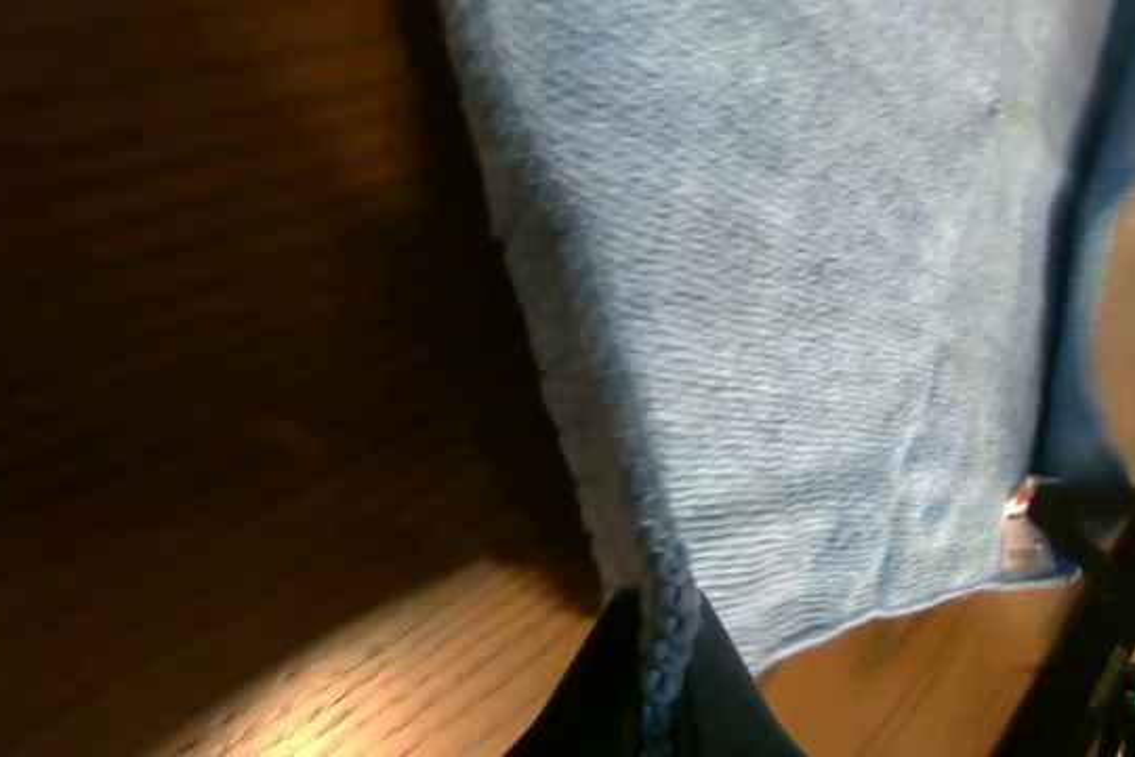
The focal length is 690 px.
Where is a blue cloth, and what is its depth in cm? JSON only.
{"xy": [812, 181], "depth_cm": 13.4}
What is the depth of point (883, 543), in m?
0.18
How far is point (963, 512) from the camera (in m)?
0.21
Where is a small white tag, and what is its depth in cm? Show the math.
Location: (1028, 556)
Edges: (1015, 495), (1031, 578)
Size in the image = sqrt((1031 - 1015)**2 + (578 - 495)**2) = 85 px
Real size ~ 3.1 cm
Distance = focal length * real size / size in the image = 690 * 3.1 / 85 = 25.2 cm
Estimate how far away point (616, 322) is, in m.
0.10
